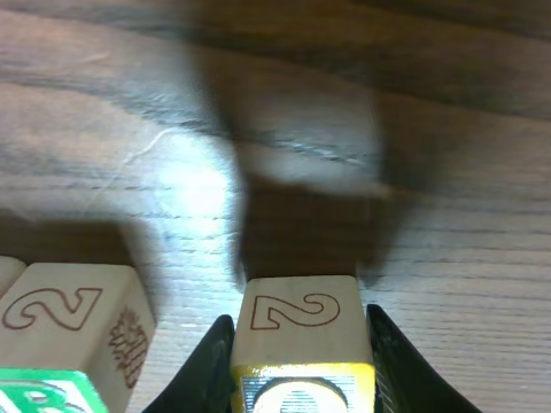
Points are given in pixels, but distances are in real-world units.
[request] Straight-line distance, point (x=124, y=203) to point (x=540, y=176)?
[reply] Roughly 9.4 cm
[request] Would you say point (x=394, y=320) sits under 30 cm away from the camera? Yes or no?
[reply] Yes
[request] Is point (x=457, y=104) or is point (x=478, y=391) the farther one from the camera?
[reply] Point (x=478, y=391)
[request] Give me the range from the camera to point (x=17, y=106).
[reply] Roughly 7.7 cm
